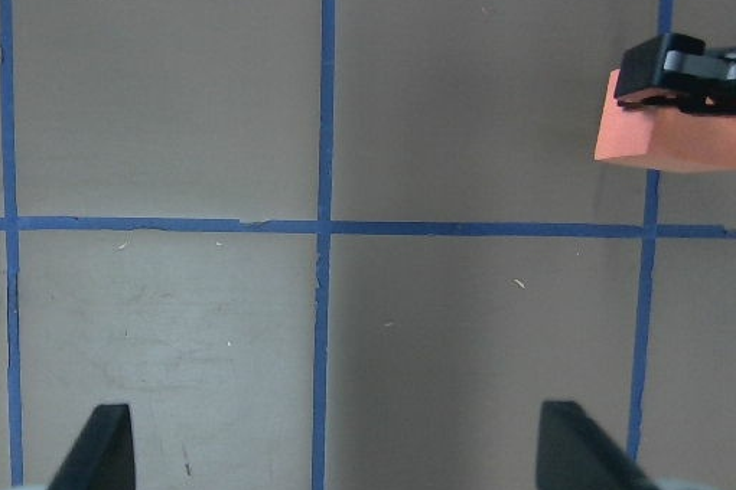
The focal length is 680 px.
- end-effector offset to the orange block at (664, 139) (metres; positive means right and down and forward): [+0.194, -0.056, +0.237]
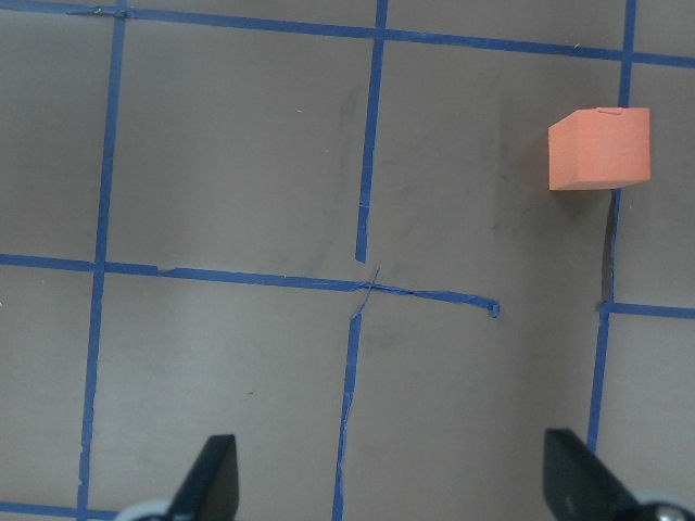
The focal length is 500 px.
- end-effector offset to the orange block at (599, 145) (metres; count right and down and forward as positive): [+0.192, -0.127, +0.272]
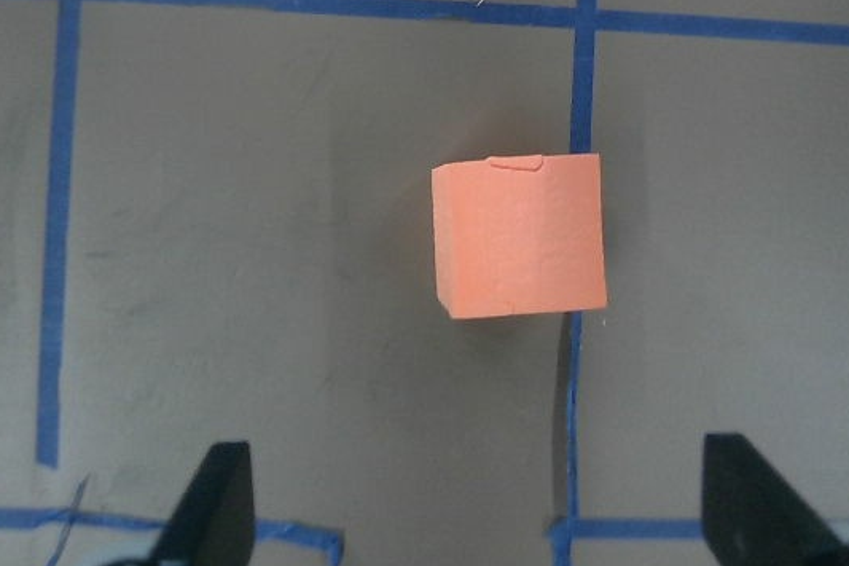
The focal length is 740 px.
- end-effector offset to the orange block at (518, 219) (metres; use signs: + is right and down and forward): [+0.026, -0.033, +0.127]
